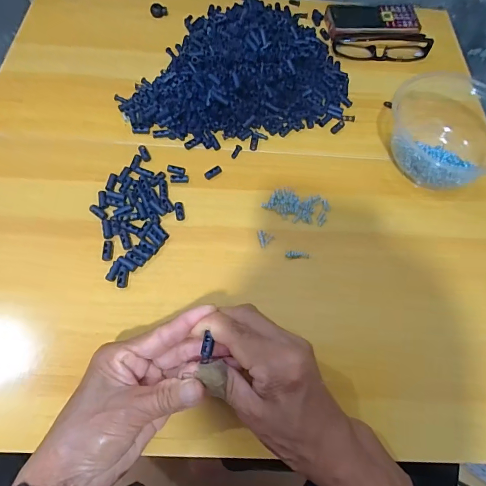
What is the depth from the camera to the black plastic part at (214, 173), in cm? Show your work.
Edges: (205, 178), (221, 167)
Physical size across the view: about 2.0 cm
Size in the image = sqrt((221 - 205)^2 + (178 - 167)^2) = 19 px
Focal length: about 380 px
Depth = focal length * physical size / size in the image = 380 * 2.0 / 19 = 40.0 cm
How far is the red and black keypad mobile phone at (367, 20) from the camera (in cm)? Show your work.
Edges: (325, 20), (419, 20)
Physical size across the view: about 13.0 cm
Size in the image = 419 - 325 = 94 px
Depth = focal length * physical size / size in the image = 380 * 13.0 / 94 = 52.6 cm
